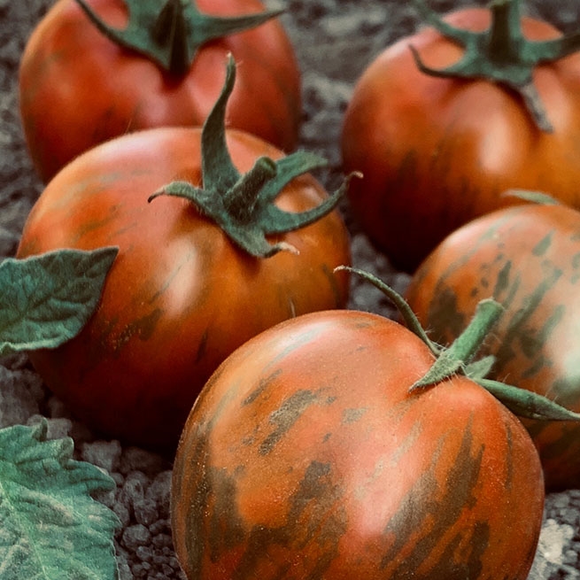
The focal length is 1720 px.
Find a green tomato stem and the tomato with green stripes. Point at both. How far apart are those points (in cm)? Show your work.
Green tomato stem: pixel (467, 361), depth ≈ 29.8 cm
Tomato with green stripes: pixel (181, 263), depth ≈ 31.3 cm
Difference in the image plane ≈ 5.4 cm
Depth difference = 31.3 - 29.8 = 1.5 cm
Total distance = √(difference in the image plane² + depth difference²) = √(5.4² + 1.5²) = 5.6 cm
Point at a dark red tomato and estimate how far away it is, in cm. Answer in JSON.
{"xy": [352, 505], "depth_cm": 27.1}
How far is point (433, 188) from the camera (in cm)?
37.9
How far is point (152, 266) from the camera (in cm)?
31.4
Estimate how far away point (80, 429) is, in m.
0.342
